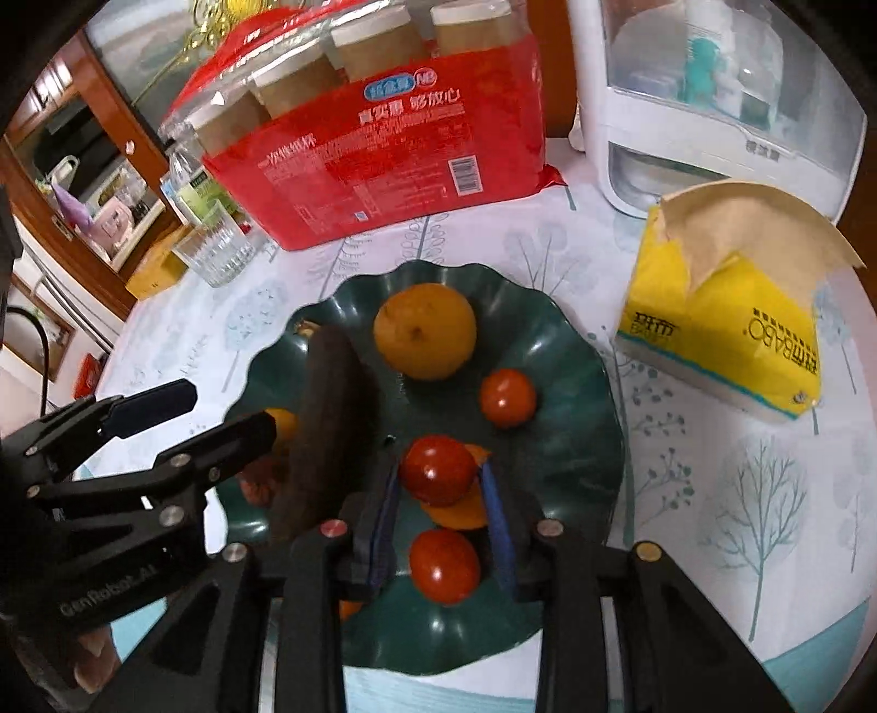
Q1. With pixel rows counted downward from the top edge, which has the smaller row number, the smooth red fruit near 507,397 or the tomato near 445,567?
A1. the smooth red fruit

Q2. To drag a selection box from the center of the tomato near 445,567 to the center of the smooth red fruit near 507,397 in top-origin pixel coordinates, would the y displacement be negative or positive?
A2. negative

